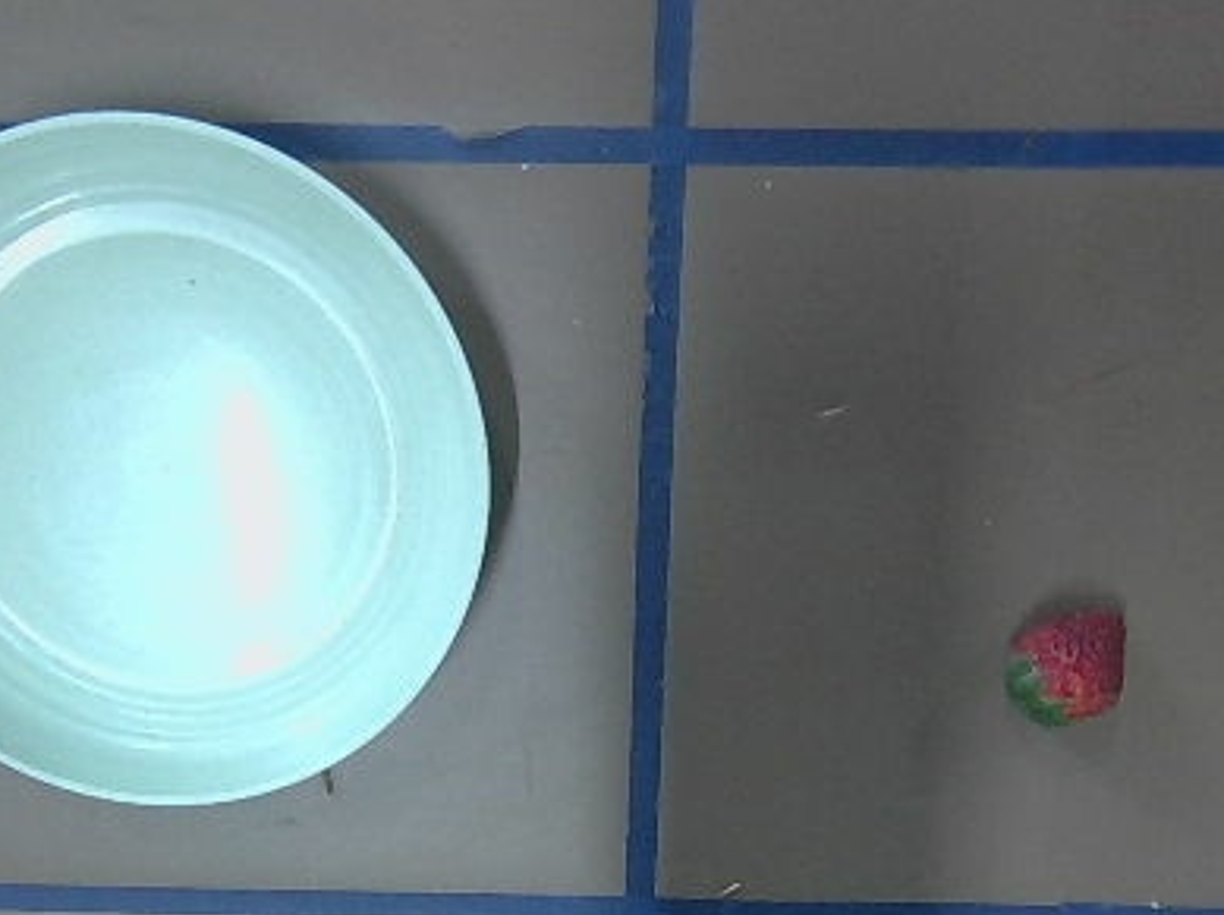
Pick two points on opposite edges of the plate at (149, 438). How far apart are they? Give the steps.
Real size ≈ 19.4 cm
Opposite edges: (143, 114), (143, 800)
Size in the image = 800 - 114 = 686 px
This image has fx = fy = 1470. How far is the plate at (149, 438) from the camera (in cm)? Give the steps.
Distance = focal length × real size / size in the image = 1470 × 19.4 / 686 = 41.6 cm
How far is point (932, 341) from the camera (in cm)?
42.1
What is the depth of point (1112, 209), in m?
0.409
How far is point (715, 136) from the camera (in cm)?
40.6
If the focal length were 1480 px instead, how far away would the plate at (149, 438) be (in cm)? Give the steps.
Distance = focal length × real size / size in the image = 1480 × 19.4 / 686 = 41.9 cm
